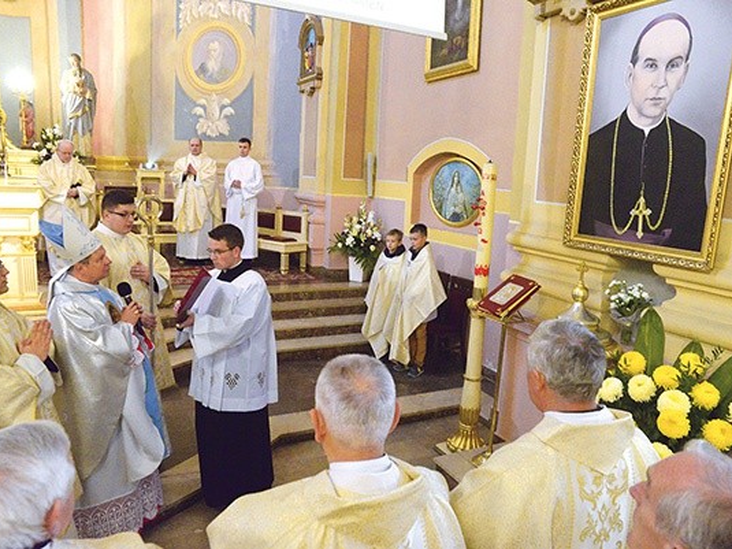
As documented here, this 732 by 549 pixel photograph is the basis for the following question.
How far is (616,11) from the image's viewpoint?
333cm

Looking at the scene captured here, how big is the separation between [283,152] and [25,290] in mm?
6849

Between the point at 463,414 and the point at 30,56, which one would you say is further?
the point at 30,56

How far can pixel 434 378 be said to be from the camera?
628cm

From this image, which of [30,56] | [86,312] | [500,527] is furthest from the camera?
[30,56]

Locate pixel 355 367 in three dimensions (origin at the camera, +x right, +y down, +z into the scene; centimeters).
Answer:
(-3, 24, 146)

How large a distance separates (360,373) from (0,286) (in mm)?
1921

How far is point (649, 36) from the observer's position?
3159 millimetres

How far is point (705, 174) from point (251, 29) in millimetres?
10191

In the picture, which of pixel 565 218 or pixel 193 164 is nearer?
pixel 565 218

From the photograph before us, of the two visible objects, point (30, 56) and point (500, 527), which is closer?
point (500, 527)

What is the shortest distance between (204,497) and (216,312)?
1.28m

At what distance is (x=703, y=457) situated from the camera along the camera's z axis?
1.04 m

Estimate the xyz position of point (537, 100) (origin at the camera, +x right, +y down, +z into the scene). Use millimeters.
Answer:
(1211, -1230, 3990)

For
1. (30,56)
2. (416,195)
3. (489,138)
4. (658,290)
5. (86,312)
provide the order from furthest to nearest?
(30,56) > (416,195) > (489,138) > (658,290) > (86,312)

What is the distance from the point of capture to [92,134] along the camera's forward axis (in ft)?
34.1

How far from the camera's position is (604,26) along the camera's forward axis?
3421 millimetres

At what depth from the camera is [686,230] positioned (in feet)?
9.83

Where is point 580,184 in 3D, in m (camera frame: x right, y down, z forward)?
(1.37, -0.58, 3.60)

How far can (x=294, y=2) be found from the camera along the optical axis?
9.38 ft

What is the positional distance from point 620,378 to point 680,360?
0.29 meters

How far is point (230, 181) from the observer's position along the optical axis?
9237mm

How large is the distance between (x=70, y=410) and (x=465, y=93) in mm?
5641
